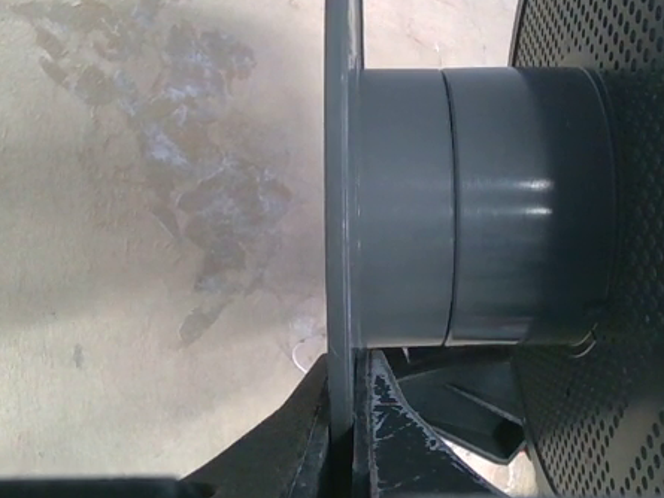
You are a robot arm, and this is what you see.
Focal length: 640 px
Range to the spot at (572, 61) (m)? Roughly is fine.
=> 0.16
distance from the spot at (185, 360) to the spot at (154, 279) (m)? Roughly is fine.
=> 0.04
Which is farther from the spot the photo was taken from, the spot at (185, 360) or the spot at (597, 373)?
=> spot at (185, 360)
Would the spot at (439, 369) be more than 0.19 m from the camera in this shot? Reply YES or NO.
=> YES
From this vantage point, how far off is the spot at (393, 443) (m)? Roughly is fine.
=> 0.09
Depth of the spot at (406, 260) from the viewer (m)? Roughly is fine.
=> 0.14
